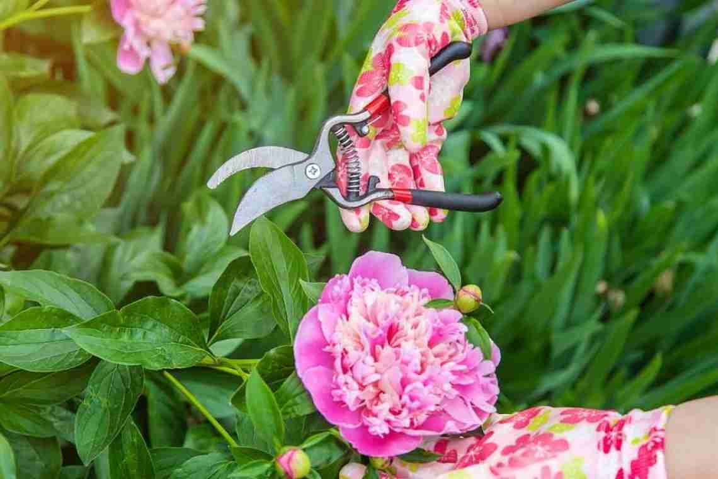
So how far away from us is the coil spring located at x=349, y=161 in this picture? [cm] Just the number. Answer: 91.5
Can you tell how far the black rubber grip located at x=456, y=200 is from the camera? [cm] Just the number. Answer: 90.6
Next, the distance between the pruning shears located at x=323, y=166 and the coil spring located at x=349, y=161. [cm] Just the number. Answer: 2.6
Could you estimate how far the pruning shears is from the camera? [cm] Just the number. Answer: 89.8
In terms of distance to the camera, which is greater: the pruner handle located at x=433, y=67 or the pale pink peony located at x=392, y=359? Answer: pruner handle
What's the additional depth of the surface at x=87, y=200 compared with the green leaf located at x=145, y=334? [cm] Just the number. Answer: 20.2
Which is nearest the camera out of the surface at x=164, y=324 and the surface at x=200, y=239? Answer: surface at x=164, y=324
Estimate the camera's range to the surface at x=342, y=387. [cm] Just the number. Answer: 76.6
